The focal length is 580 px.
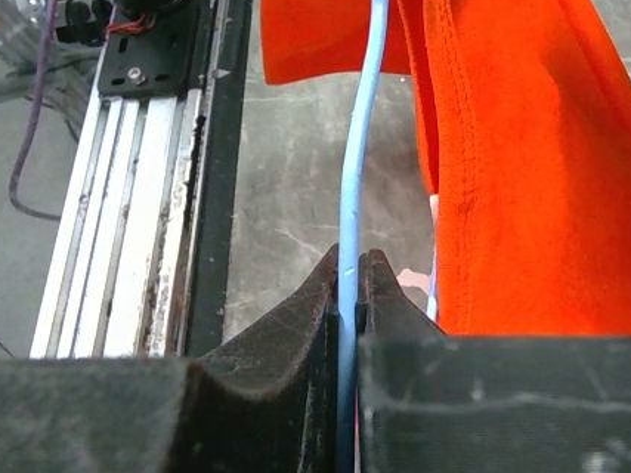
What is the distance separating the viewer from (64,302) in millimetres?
401

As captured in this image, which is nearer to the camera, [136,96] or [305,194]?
[305,194]

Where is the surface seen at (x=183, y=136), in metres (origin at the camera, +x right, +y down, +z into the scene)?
(-0.095, -0.073, 0.430)

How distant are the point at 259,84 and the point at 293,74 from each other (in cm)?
15.0

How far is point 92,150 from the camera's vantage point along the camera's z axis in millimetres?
441

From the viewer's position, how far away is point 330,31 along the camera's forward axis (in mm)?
259

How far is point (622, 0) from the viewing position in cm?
39.3

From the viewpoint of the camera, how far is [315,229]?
1.248 feet

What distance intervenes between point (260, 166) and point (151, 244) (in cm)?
8.9

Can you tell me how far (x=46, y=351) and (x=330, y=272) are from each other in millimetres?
320

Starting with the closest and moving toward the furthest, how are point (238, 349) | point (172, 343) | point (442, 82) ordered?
1. point (238, 349)
2. point (442, 82)
3. point (172, 343)

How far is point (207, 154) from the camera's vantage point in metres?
0.428

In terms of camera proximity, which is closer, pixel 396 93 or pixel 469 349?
pixel 469 349

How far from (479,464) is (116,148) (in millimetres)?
438

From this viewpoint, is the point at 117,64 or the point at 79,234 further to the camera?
the point at 117,64

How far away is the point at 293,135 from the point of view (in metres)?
0.411

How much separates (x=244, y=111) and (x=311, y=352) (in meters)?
0.364

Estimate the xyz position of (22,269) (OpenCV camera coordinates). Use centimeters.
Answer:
(-43.0, 4.7, 91.5)

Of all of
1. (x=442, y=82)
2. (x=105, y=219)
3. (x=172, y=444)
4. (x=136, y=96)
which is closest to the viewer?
(x=172, y=444)

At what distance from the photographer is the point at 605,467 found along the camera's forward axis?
36 millimetres

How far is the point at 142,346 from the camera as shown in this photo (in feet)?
1.250

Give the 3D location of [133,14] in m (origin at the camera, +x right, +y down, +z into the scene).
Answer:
(-0.143, -0.175, 0.461)

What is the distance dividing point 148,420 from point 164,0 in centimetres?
47.6
